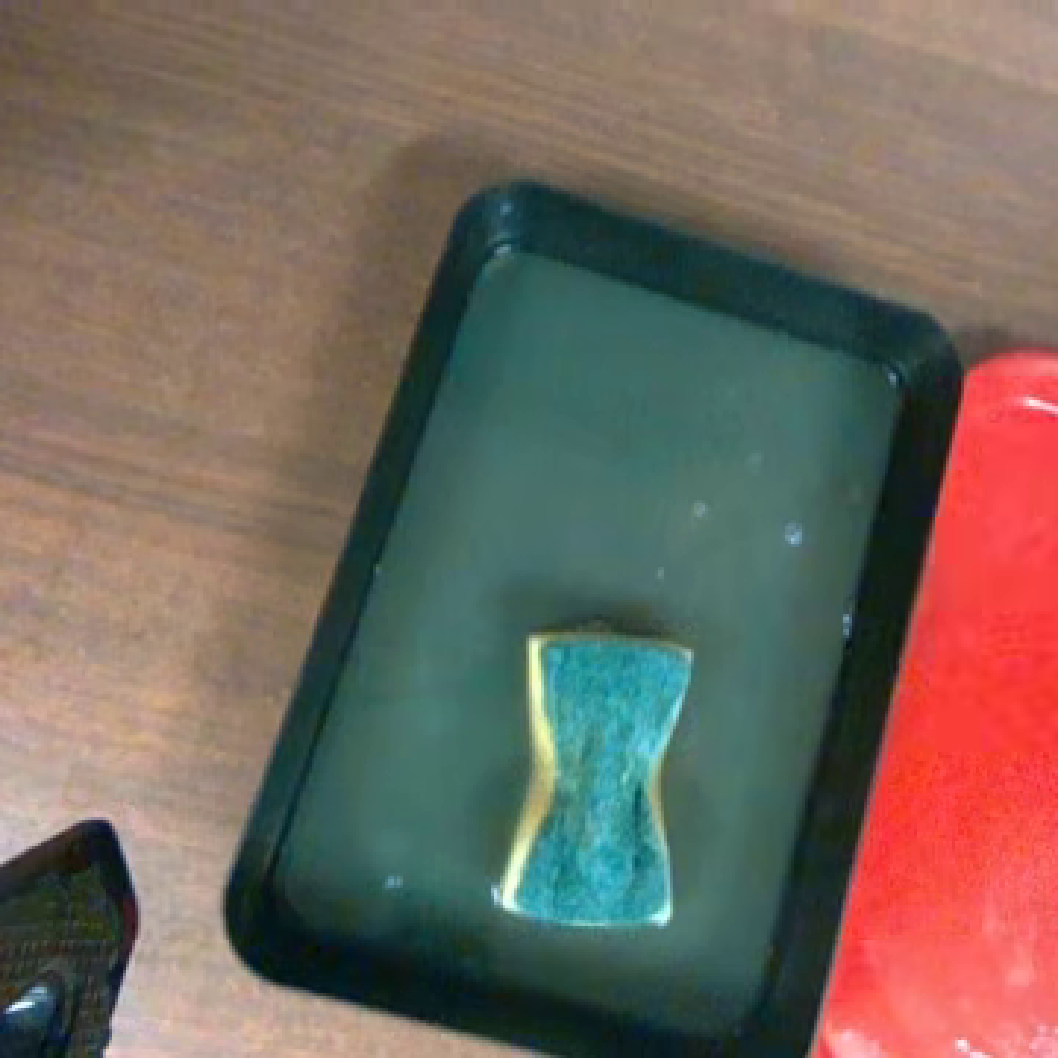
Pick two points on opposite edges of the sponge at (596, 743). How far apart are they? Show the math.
Physical span ≈ 9.4 cm
Endpoints: (581, 928), (606, 632)
Span in pixels = √((606 - 581)² + (928 - 632)²) = 297 px
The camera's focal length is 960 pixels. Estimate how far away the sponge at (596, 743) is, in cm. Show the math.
Distance = focal length · physical span / span in pixels = 960 · 9.4 / 297 = 30.4 cm
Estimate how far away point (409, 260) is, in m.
0.361
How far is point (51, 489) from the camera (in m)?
0.330
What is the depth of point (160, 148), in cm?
35.6
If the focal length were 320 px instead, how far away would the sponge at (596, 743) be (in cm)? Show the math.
Distance = focal length · physical span / span in pixels = 320 · 9.4 / 297 = 10.1 cm
